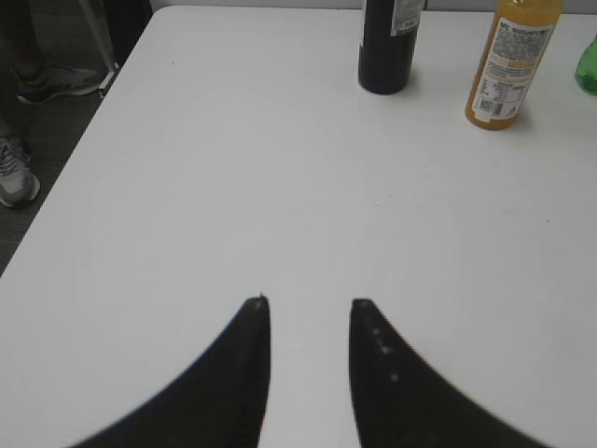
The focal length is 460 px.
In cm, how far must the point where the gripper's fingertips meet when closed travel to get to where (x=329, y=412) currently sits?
21.4

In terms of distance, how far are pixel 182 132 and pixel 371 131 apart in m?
0.202

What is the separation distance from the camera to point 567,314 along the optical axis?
345 mm

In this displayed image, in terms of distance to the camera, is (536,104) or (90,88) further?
(90,88)

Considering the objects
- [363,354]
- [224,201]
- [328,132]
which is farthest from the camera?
[328,132]

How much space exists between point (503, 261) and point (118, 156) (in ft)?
1.236

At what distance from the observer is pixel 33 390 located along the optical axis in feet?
1.063

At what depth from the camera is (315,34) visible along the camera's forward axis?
609mm

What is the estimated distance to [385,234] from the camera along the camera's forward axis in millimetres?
397

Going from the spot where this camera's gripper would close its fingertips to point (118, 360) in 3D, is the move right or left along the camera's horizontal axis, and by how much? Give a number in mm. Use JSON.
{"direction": "left", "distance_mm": 132}

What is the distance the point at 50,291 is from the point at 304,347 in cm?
21.1

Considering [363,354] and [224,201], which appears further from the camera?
[224,201]

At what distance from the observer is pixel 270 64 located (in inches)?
22.34

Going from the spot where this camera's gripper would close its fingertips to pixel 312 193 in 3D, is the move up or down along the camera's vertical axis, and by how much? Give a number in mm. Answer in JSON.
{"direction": "up", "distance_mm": 46}

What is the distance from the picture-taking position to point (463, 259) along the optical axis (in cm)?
37.8

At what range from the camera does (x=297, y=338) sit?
0.340 meters

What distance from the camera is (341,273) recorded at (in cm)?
37.4

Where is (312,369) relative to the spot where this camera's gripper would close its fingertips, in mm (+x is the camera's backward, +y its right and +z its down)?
(-205, 7, 81)

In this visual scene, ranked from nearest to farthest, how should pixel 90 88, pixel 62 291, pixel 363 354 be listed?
pixel 363 354 < pixel 62 291 < pixel 90 88

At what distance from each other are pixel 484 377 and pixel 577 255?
0.140 metres

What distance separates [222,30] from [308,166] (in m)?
0.284

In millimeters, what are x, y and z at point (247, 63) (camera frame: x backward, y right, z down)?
(-571, -63, -181)

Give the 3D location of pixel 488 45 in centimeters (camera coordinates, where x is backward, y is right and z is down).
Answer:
(-43.1, 17.7, -15.2)

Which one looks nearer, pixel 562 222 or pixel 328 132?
pixel 562 222

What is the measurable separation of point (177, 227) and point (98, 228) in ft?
0.233

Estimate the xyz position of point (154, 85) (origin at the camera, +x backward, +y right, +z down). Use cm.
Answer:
(-54.8, -17.1, -14.7)

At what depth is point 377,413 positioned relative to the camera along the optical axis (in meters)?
0.083
